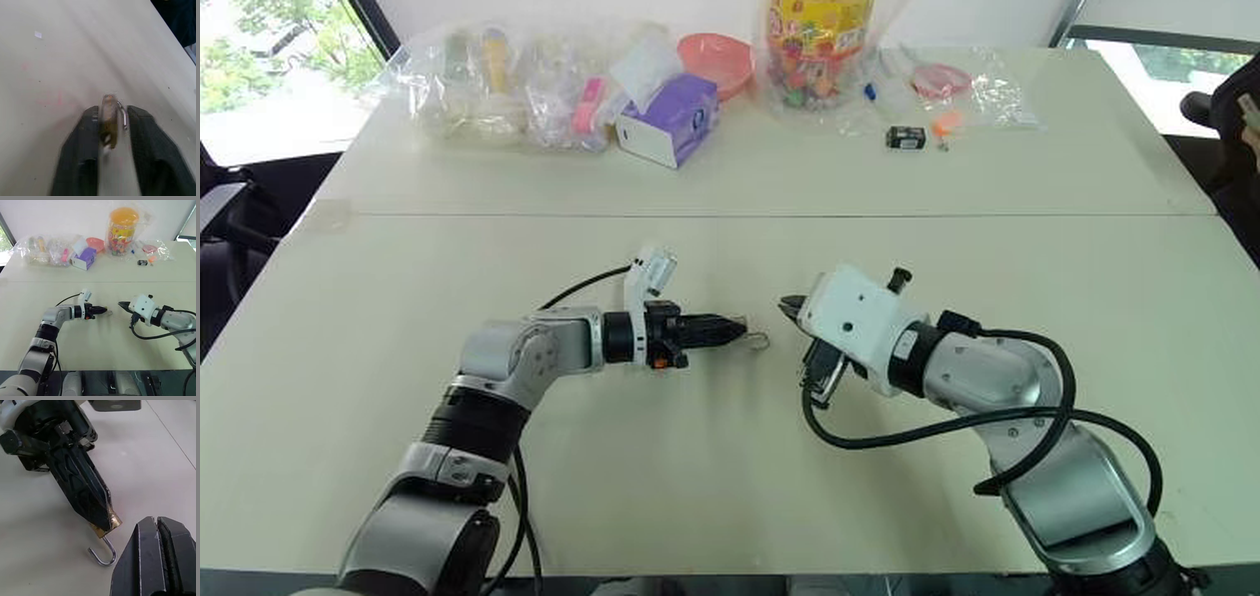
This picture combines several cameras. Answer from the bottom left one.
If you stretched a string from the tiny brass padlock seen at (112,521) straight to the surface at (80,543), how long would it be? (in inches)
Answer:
Somewhere around 1.3 inches.
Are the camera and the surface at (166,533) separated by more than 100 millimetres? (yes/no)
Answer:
No
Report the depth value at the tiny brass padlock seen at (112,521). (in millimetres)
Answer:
167 millimetres, roughly.
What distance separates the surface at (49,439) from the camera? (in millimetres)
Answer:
Its depth is about 170 millimetres.
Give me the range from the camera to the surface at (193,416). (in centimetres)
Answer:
I'd estimate 40.3 centimetres.
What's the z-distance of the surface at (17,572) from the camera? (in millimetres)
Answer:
Its depth is about 154 millimetres.
